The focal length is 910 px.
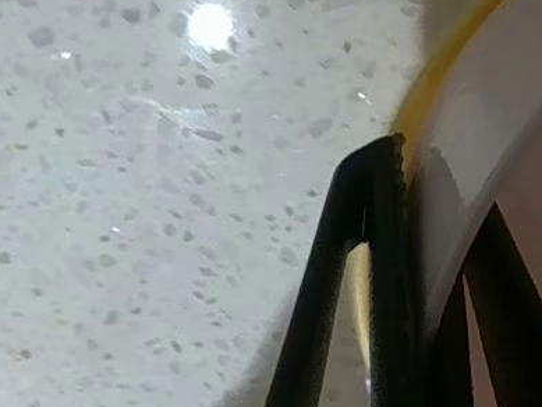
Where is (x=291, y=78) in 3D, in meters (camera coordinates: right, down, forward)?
(0.004, -0.025, 0.183)

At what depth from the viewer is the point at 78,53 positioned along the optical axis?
0.604 feet

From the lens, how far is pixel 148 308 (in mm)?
214

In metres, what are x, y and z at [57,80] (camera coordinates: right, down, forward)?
(-0.043, -0.025, 0.187)

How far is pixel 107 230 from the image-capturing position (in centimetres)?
20.4

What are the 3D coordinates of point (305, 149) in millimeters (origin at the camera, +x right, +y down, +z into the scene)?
(7, -11, 190)

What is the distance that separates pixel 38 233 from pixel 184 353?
45 mm

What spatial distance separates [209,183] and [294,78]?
0.031 metres

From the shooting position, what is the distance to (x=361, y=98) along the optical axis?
183mm

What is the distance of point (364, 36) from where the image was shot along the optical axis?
17.7cm

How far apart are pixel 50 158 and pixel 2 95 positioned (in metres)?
0.016

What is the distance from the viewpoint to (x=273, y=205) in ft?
0.646

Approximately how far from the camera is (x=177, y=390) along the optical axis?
226mm

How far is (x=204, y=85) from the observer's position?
18.5 cm

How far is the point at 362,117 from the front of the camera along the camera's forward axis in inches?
7.28
